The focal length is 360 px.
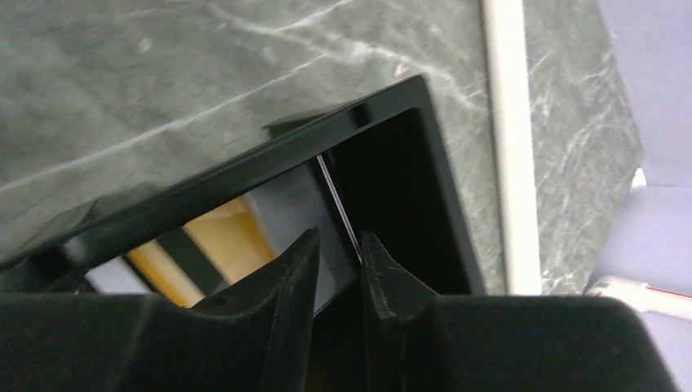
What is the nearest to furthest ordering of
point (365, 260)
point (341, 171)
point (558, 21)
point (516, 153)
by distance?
point (365, 260) < point (341, 171) < point (516, 153) < point (558, 21)

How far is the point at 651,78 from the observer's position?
387 millimetres

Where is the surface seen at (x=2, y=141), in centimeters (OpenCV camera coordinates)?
(-12.6, -1.9, 12.7)

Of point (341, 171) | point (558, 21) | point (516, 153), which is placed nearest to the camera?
point (341, 171)

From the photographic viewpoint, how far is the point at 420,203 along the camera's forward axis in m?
0.16

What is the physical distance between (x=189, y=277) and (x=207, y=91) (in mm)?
86

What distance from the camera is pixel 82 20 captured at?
136mm

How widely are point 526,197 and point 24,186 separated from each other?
0.29 m

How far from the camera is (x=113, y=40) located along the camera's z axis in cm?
14.2

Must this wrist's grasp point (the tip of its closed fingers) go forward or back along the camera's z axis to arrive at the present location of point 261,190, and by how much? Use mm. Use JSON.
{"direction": "forward", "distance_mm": 28}

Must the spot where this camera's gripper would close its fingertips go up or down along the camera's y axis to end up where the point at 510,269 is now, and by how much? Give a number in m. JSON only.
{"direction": "down", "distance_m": 0.044}

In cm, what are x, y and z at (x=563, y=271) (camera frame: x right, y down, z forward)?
(21.9, 8.0, 36.4)

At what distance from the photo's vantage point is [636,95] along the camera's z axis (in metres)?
0.41

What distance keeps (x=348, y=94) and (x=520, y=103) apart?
5.28 inches

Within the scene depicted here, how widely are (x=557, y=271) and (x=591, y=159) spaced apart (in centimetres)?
12.6

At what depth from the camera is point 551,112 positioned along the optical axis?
32.5 cm

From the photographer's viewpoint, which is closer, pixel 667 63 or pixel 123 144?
pixel 123 144

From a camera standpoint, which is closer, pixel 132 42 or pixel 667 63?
pixel 132 42

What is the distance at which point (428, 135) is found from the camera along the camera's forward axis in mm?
141

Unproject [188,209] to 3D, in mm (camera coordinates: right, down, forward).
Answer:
(-42, 4, 90)

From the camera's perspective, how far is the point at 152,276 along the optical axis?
15.1cm

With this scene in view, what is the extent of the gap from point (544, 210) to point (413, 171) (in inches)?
9.33

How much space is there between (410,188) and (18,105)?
15.6 cm

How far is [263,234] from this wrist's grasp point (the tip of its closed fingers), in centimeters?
5.0

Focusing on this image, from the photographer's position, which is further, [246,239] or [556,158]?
[556,158]

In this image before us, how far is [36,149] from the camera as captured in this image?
0.13 meters

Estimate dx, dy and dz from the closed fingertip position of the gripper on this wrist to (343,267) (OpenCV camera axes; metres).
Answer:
(0.000, 0.024, 0.061)
